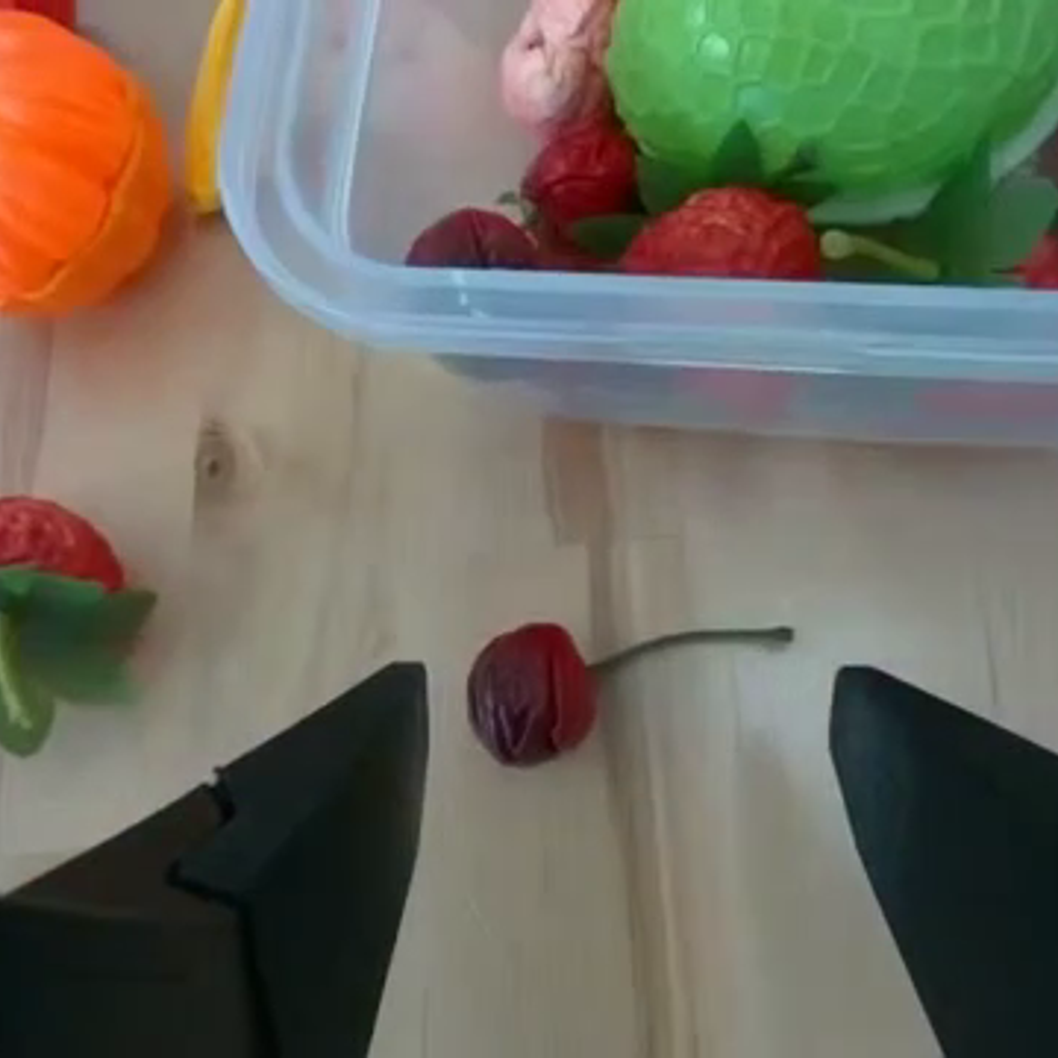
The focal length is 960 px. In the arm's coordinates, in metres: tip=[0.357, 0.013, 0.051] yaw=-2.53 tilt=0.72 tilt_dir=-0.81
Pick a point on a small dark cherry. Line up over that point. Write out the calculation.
Small dark cherry: at (530, 697)
Spot straight below the gripper: (647, 758)
Offset right in the picture ≈ -0.016 m
Offset up in the picture ≈ 0.008 m
Picture right, in the arm's axes = (cos(yaw), sin(yaw)) = (cos(-2.53), sin(-2.53)) = (-0.819, -0.574)
Picture up, in the arm's axes = (-sin(yaw), cos(yaw)) = (0.574, -0.819)
Move = offset right × picture right + offset up × picture up = -0.016 × (-0.819, -0.574) + 0.008 × (0.574, -0.819) = (0.018, 0.003) m
New position = tip + move = (0.357, 0.013) + (0.018, 0.003) = (0.375, 0.016) m
Distance to move = √(0.018² + 0.003²) = 0.018 m
Lined up before the move (within 0.02 m)? 0.018 < 0.02, so yes
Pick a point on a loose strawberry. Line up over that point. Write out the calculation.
Loose strawberry: at (16, 583)
Spot straight below the gripper: (647, 758)
Offset right in the picture ≈ -0.092 m
Offset up in the picture ≈ 0.023 m
Picture right, in the arm's axes = (cos(yaw), sin(yaw)) = (cos(-2.53), sin(-2.53)) = (-0.819, -0.574)
Picture up, in the arm's axes = (-sin(yaw), cos(yaw)) = (0.574, -0.819)
Move = offset right × picture right + offset up × picture up = -0.092 × (-0.819, -0.574) + 0.023 × (0.574, -0.819) = (0.089, 0.034) m
New position = tip + move = (0.357, 0.013) + (0.089, 0.034) = (0.446, 0.047) m
Distance to move = √(0.089² + 0.034²) = 0.095 m
Lined up before the move (within 0.02 m)? 0.095 ≥ 0.02, so no
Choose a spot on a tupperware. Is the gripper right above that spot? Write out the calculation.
Tupperware: at (833, 333)
Spot straight below the gripper: (647, 758)
Offset right in the picture ≈ 0.024 m
Offset up in the picture ≈ 0.036 m
Picture right, in the arm's axes = (cos(yaw), sin(yaw)) = (cos(-2.53), sin(-2.53)) = (-0.819, -0.574)
Picture up, in the arm's axes = (-sin(yaw), cos(yaw)) = (0.574, -0.819)
Move = offset right × picture right + offset up × picture up = 0.024 × (-0.819, -0.574) + 0.036 × (0.574, -0.819) = (0.001, -0.043) m
New position = tip + move = (0.357, 0.013) + (0.001, -0.043) = (0.358, -0.030) m
Distance to move = √(0.001² + (-0.043)²) = 0.043 m
Lined up (within 0.02 m)? 0.043 ≥ 0.02, so no
